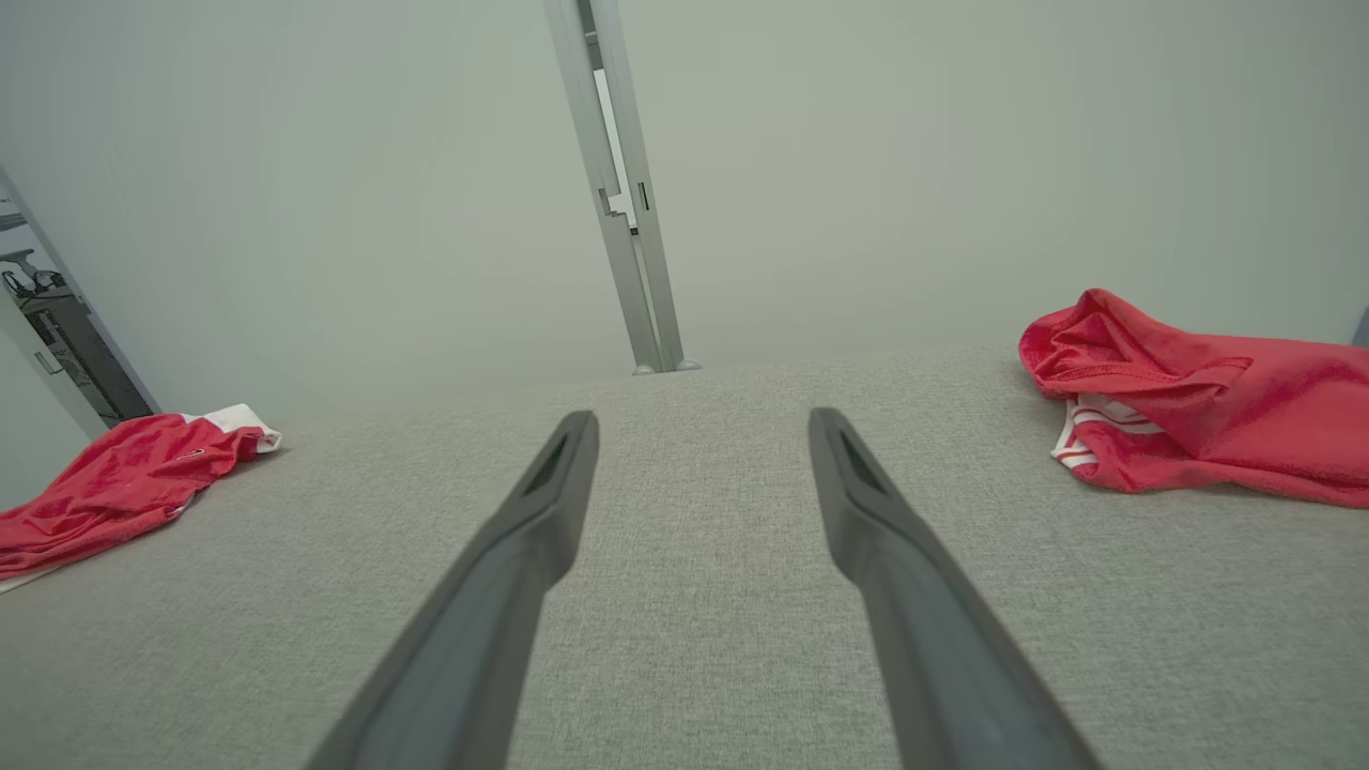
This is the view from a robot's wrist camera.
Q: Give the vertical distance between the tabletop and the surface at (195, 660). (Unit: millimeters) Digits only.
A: 0
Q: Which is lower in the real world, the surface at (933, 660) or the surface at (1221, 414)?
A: surface at (1221, 414)
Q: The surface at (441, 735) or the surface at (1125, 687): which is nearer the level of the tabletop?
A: surface at (1125, 687)
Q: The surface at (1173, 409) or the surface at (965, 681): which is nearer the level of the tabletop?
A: surface at (1173, 409)
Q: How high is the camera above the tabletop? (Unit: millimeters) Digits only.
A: 207
